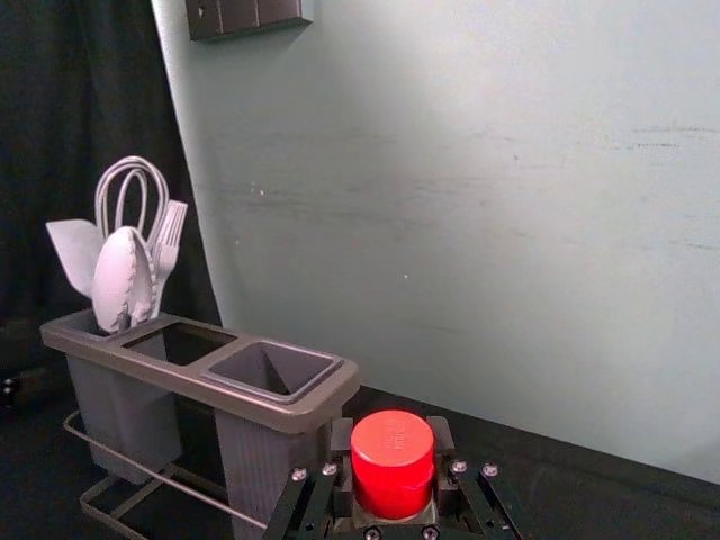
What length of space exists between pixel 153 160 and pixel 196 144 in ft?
0.35

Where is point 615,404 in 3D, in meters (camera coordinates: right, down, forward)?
(0.403, 0.210, 0.689)

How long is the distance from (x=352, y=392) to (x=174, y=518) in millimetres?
220

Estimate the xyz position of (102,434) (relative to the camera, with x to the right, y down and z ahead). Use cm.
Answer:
(-19.0, 12.2, 32.6)

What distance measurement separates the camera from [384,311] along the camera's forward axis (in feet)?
2.79

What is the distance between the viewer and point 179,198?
35.90 inches

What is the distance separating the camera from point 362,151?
78.0cm

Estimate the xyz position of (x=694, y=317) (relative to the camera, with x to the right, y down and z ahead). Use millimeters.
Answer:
(462, 65, 604)

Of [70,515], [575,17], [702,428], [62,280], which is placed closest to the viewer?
[70,515]

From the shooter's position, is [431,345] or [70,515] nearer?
[70,515]

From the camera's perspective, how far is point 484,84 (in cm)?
65.2

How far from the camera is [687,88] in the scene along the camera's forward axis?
0.54m

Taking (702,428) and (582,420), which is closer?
(702,428)

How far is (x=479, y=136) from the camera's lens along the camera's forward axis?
0.68 meters

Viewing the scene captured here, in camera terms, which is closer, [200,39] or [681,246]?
[681,246]

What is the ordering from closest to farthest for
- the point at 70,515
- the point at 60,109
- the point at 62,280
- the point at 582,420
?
1. the point at 70,515
2. the point at 582,420
3. the point at 60,109
4. the point at 62,280

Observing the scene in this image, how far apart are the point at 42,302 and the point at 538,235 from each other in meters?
0.90

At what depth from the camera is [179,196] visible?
91.0 centimetres

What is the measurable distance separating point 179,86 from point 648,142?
874 mm

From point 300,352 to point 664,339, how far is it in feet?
1.97

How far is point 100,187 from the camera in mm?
288

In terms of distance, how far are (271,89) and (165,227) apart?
61.6cm

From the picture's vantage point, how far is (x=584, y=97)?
59.4 centimetres
